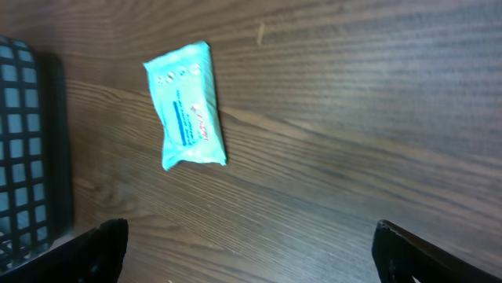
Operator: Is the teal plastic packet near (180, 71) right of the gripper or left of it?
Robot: Left
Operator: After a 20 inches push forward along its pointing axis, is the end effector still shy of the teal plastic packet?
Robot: No
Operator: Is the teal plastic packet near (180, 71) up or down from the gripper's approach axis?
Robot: Up
